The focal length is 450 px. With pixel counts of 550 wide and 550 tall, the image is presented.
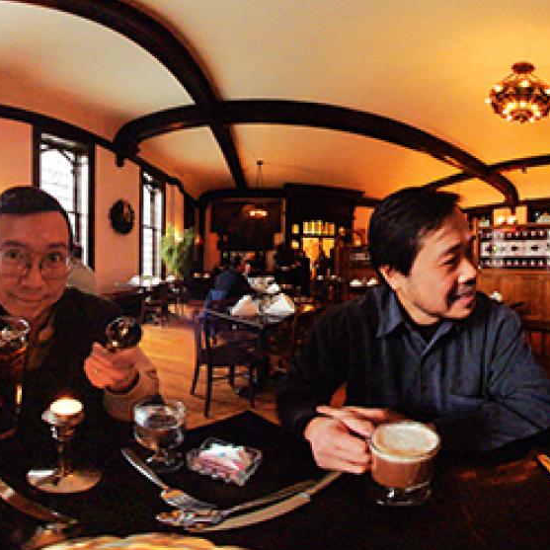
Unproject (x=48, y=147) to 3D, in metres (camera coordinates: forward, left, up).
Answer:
(6.38, 3.23, 1.82)

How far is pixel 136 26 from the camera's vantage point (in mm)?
3769

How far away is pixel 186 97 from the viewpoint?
6.13 m

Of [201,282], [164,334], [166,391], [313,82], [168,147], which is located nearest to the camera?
[166,391]

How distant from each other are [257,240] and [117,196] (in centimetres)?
639

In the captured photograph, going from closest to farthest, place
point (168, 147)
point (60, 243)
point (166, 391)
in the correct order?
point (60, 243) → point (166, 391) → point (168, 147)

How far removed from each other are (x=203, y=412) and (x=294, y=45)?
3.53 m

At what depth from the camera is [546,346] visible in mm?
6656

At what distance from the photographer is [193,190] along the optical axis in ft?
43.5

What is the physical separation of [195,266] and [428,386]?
12401mm

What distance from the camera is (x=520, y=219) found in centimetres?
1473

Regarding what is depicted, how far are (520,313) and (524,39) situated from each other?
10.1 ft

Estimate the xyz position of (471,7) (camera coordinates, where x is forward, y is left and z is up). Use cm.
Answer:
(363, -161, 219)

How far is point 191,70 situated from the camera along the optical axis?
4817mm

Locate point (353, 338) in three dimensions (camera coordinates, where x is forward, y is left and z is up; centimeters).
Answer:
(128, -22, -18)

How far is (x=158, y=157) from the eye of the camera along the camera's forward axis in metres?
9.53

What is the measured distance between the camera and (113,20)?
3749mm

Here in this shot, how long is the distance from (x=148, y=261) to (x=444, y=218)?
9.70 metres

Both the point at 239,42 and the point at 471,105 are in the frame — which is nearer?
the point at 239,42

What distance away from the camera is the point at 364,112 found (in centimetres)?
640

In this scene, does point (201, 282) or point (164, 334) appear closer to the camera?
point (164, 334)

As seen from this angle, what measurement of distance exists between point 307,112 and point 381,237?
5.52 m

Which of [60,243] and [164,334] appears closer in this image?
[60,243]
